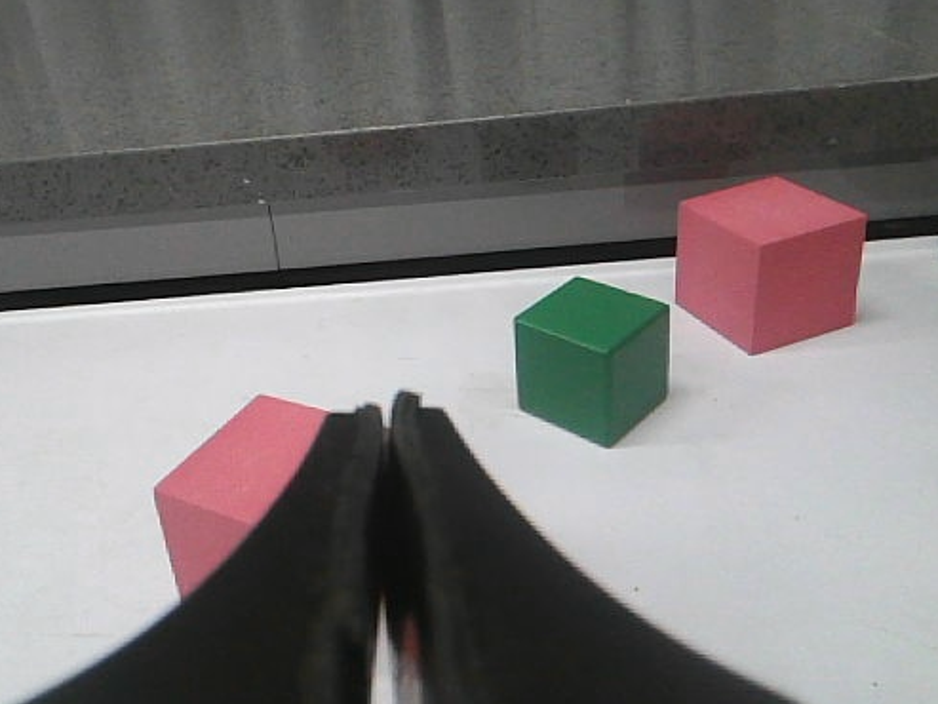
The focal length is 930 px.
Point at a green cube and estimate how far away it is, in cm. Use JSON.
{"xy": [592, 343], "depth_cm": 38.5}
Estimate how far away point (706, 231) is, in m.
0.462
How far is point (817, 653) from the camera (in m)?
0.302
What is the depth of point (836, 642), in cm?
30.5
